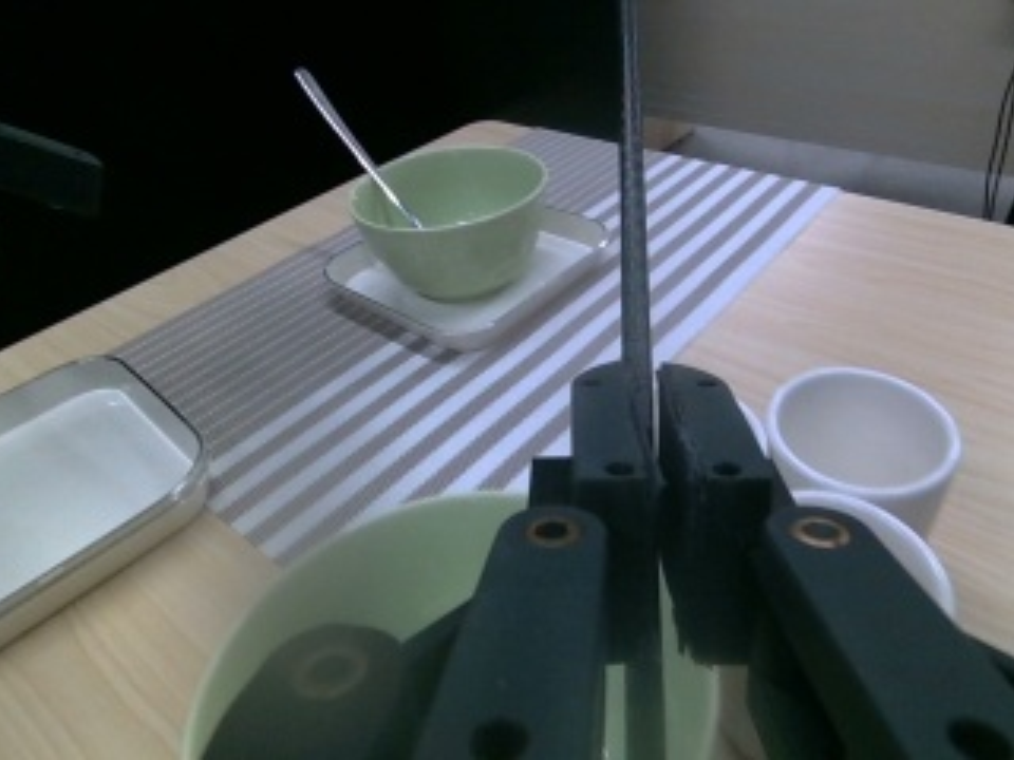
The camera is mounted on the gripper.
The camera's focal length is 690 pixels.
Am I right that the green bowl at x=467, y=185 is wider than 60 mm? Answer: Yep
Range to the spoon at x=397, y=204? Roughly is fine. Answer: Approximately 440 mm.
